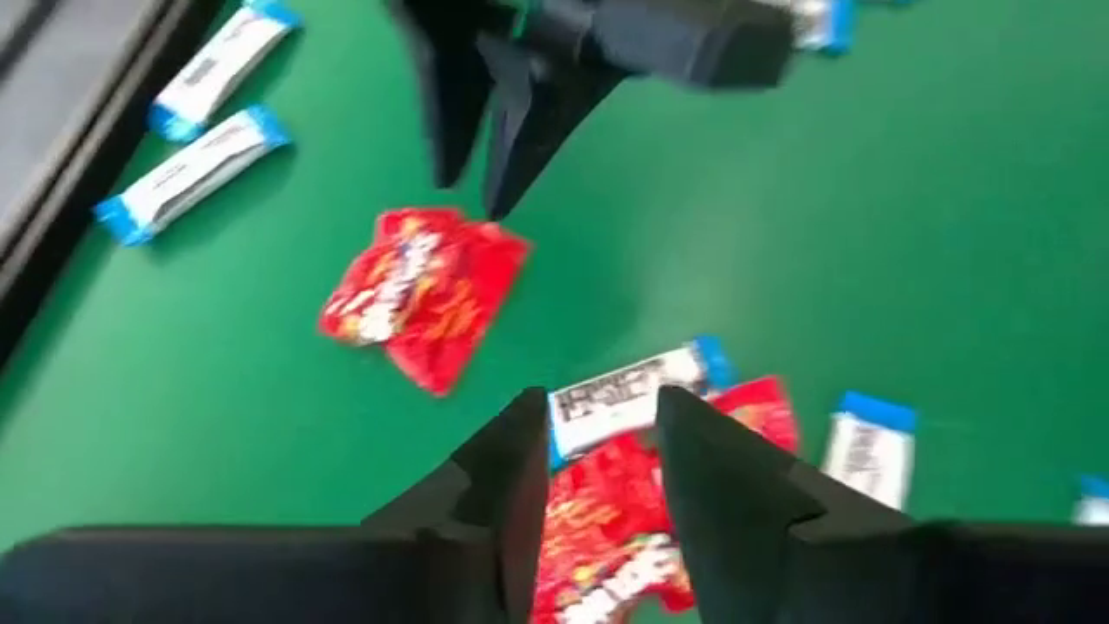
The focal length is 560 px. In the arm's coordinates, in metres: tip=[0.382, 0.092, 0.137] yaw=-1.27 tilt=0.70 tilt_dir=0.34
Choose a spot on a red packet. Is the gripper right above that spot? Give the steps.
Red packet: pixel (756, 401)
Spot straight below the gripper: (597, 471)
Gap right in the image ≈ 0.069 m
Gap up in the image ≈ 0.028 m
Image right, in the arm's axes = (cos(yaw), sin(yaw)) = (cos(-1.27), sin(-1.27)) = (0.296, -0.955)
Image up, in the arm's axes = (-sin(yaw), cos(yaw)) = (0.955, 0.296)
Move = gap right × image right + gap up × image up = 0.069 × (0.296, -0.955) + 0.028 × (0.955, 0.296) = (0.047, -0.058) m
Goal = tip + move = (0.382, 0.092) + (0.047, -0.058) = (0.429, 0.034) m
Distance to move = √(0.047² + (-0.058)²) = 0.075 m
Lined up (within 0.02 m)? 0.075 ≥ 0.02, so no
